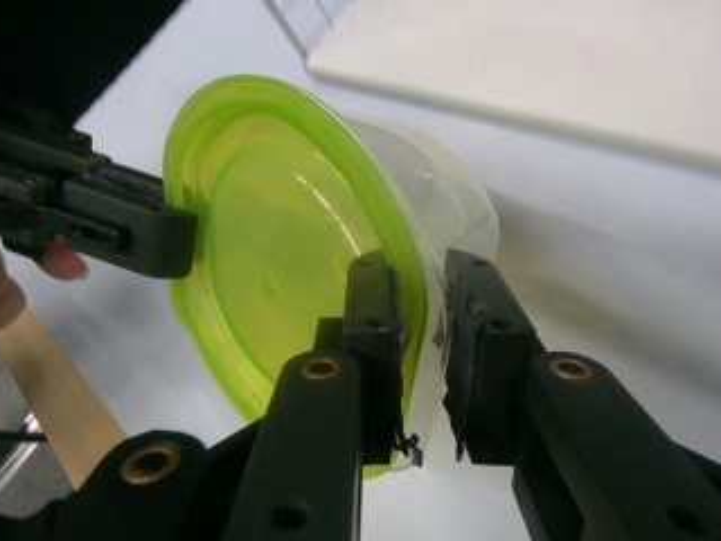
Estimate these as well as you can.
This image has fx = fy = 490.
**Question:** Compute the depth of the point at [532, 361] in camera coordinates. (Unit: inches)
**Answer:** 2.9

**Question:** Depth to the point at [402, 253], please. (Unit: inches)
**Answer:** 4.0

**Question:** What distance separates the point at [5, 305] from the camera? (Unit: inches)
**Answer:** 8.2

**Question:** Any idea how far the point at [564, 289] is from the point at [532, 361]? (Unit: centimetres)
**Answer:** 12.6

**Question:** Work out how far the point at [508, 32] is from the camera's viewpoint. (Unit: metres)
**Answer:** 0.247

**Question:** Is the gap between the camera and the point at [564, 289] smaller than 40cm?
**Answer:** yes

